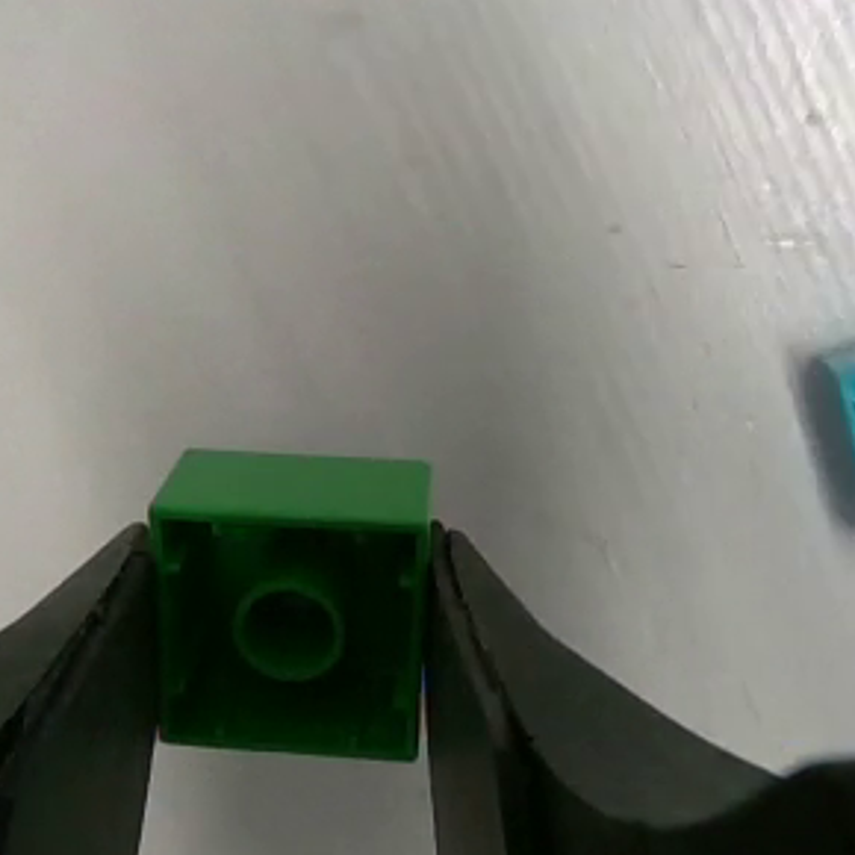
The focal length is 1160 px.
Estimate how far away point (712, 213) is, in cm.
19.6
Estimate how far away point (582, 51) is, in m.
0.197
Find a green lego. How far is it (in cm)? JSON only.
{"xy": [290, 555], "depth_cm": 13.7}
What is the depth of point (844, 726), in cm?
20.5
